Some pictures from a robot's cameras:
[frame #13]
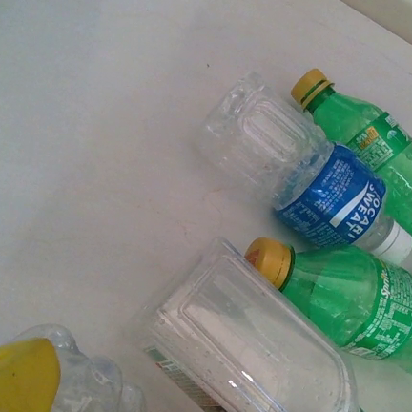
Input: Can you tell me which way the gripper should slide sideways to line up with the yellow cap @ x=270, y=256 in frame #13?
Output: Right.
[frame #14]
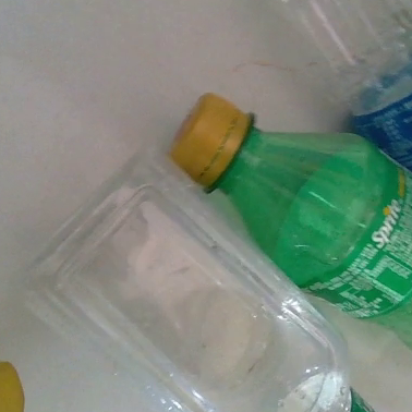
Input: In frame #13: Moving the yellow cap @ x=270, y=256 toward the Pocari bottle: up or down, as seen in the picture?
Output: Up.
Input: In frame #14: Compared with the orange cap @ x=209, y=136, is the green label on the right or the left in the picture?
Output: Right.
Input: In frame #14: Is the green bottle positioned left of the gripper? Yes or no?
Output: No.
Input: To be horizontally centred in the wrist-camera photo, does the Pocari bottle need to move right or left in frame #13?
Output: Left.
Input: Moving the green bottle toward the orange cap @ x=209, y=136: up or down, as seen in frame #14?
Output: Up.
